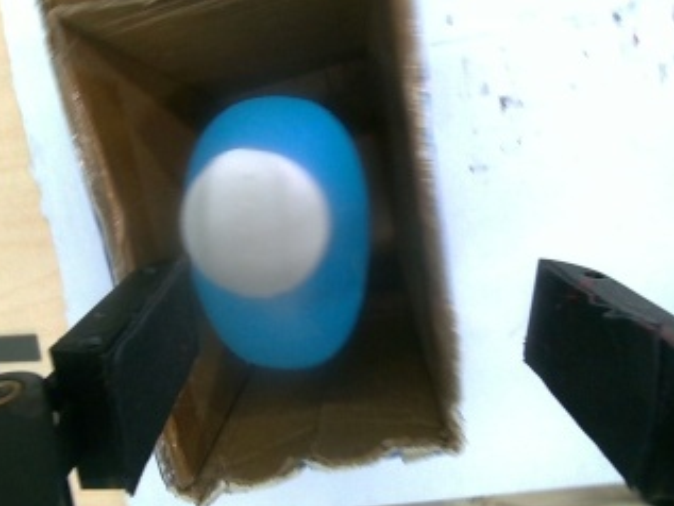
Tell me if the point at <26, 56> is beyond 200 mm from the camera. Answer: yep
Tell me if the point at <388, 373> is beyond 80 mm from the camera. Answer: yep
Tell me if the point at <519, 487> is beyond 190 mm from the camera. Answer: yep
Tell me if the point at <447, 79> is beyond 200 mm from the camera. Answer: yep
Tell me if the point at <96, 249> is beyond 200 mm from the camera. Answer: yep
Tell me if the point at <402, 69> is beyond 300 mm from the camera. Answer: nope
